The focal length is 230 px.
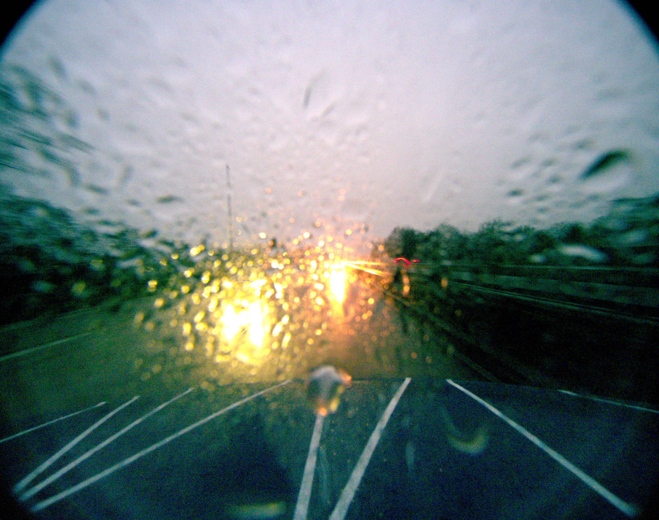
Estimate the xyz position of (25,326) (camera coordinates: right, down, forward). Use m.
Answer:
(-9.24, 1.93, 7.02)

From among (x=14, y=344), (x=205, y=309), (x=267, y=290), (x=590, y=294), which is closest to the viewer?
(x=590, y=294)

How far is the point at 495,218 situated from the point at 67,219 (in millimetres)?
92674

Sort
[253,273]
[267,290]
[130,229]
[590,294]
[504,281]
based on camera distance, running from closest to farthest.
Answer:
[590,294], [504,281], [267,290], [253,273], [130,229]

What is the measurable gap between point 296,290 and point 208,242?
57921 mm

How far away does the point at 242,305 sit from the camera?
404 inches

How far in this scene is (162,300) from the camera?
37.3 ft

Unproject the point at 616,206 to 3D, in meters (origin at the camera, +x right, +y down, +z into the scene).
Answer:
(18.61, -3.64, 15.07)

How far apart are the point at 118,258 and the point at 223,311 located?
36422mm

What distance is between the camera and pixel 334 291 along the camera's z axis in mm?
12526

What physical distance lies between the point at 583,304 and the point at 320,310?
25.2 feet

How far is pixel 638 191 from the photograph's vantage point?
14.9 meters

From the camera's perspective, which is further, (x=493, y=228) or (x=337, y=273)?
(x=493, y=228)

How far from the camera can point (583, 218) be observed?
16204 mm

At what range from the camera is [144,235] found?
34.3 metres

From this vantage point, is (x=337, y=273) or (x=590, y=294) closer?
(x=590, y=294)

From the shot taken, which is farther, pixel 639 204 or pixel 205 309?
pixel 639 204

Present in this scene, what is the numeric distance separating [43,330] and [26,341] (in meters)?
1.25

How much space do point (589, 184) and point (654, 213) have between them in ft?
12.1

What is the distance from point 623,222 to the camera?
15.1 meters

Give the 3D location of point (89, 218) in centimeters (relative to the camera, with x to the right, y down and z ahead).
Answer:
(-3164, -569, 3028)

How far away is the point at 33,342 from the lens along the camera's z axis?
5.41 meters

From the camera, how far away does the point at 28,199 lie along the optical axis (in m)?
26.0
